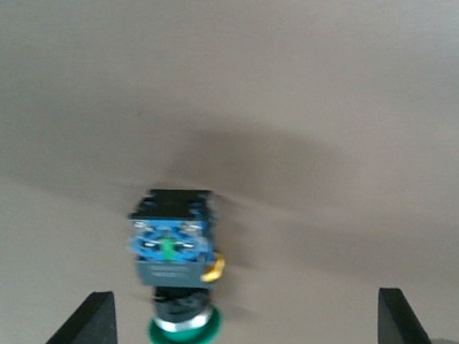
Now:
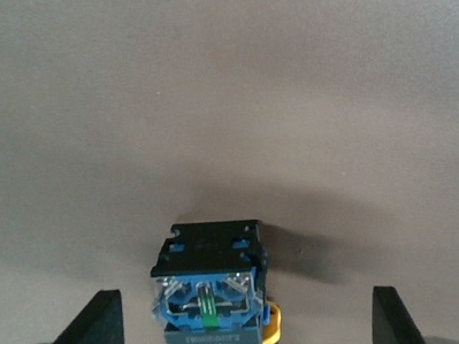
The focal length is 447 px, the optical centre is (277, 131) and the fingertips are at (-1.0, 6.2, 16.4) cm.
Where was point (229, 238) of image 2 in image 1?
[187, 200]
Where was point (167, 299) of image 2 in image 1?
[138, 237]
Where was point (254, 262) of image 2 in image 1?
[204, 217]
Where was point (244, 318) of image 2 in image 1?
[192, 255]
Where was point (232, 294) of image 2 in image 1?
[185, 236]
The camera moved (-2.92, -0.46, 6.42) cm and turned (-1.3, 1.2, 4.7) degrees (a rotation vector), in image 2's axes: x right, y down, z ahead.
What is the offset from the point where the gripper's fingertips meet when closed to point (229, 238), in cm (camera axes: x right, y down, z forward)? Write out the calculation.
In image 1: (187, 200)
Lens distortion: small
Without the rotation = (187, 200) rotated by (1.3, -1.2, -4.7) degrees = (183, 197)
Disparity in x = 183 - 229 = -46 px
Pixels from centre = 183 - 277 = -94 px
Depth = (focal length × move right - pixels from centre × move ahead) / disparity = (447 × (-2.92) - (-94) × 6.42) / (-46) = (-1305.24 - (-603.48)) / (-46) = -701.76 / (-46) = 15.3 cm
Right of the camera = (x - centre x) × depth / focal length = (229 - 277) × 15.3 / 447 = -1.6 cm
Down from the camera = (y - centre y) × depth / focal length = (238 - 131) × 15.3 / 447 = 3.7 cm
Offset = (right, down, depth) - fingertips = (-1.6, 3.7, 15.3) - (-1.0, 6.2, 16.4) = (-0.6, -2.5, -1.1) cm
Would closing now pinch that exact spot? no
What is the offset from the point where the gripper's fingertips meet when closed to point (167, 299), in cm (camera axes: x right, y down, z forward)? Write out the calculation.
In image 1: (138, 237)
Lens distortion: small
Without the rotation = (138, 237) rotated by (1.3, -1.2, -4.7) degrees = (137, 238)
Disparity in y = 238 - 299 = -61 px
Pixels from centre = 238 - 131 = 107 px
Depth = (focal length × move down - pixels from centre × move ahead) / disparity = (447 × (-0.46) - 107 × 6.42) / (-61) = (-205.62 - 686.94) / (-61) = -892.56 / (-61) = 14.6 cm
Right of the camera = (x - centre x) × depth / focal length = (167 - 277) × 14.6 / 447 = -3.6 cm
Down from the camera = (y - centre y) × depth / focal length = (299 - 131) × 14.6 / 447 = 5.5 cm
Offset = (right, down, depth) - fingertips = (-3.6, 5.5, 14.6) - (-1.0, 6.2, 16.4) = (-2.6, -0.7, -1.8) cm
Would closing now pinch that exact spot? maybe
